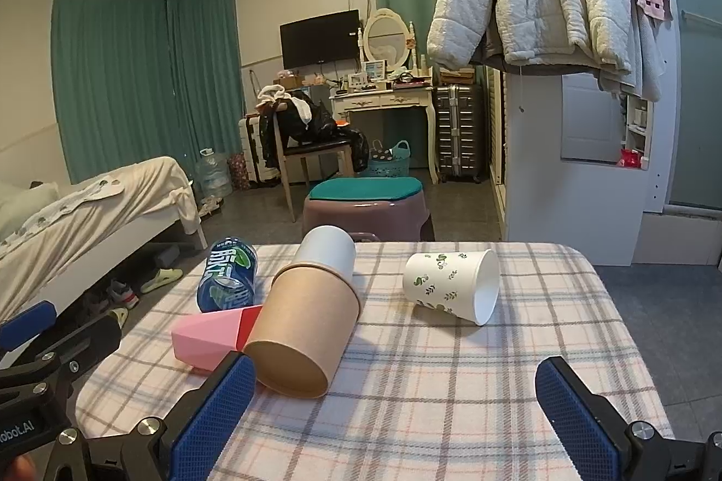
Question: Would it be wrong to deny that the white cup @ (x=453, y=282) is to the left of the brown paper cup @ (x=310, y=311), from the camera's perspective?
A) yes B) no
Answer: B

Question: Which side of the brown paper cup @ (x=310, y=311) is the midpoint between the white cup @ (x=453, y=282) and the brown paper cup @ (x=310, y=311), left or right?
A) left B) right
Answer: B

